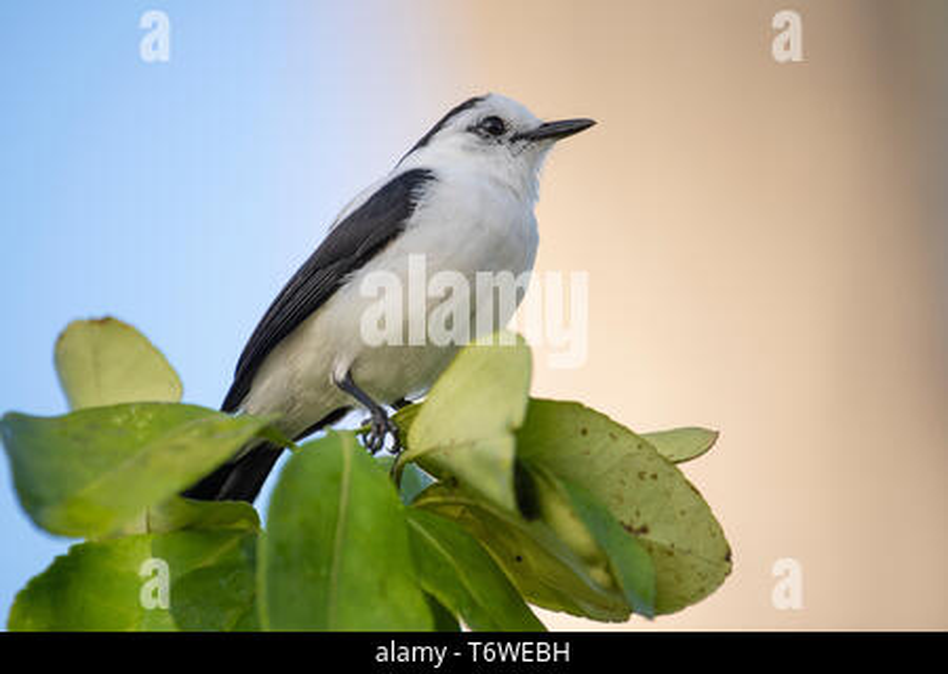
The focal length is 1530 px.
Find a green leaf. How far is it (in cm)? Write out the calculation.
Pixel: (140, 582)
Edges: (13, 603), (251, 571)
Size in the image = sqrt((251 - 13)**2 + (603 - 571)**2) = 240 px
Physical size ~ 5.8 cm
Distance from the camera = focal length * physical size / size in the image = 1530 * 5.8 / 240 = 37.0 cm
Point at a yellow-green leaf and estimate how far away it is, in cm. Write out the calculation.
Pixel: (633, 496)
Edges: (531, 401), (721, 582)
Size in the image = sqrt((721 - 531)**2 + (582 - 401)**2) = 262 px
Physical size ~ 6.5 cm
Distance from the camera = focal length * physical size / size in the image = 1530 * 6.5 / 262 = 38.0 cm
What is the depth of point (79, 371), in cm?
40.5
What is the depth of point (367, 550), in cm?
35.4
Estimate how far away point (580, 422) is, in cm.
37.3
